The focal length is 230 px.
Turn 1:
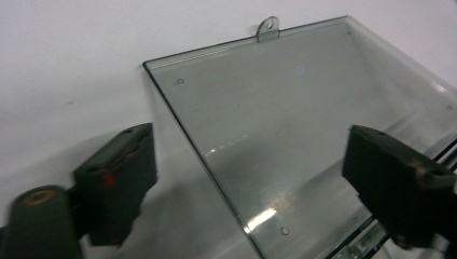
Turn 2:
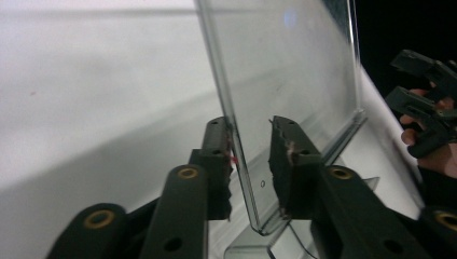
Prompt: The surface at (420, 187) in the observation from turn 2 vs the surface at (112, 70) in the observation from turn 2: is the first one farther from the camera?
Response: Yes.

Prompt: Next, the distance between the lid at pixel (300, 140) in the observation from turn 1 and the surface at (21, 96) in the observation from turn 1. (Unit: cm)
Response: That's roughly 15.1 cm.

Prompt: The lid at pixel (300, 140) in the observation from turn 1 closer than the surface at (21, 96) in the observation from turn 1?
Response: No.

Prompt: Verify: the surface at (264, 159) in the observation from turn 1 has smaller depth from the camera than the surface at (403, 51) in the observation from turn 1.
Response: Yes.

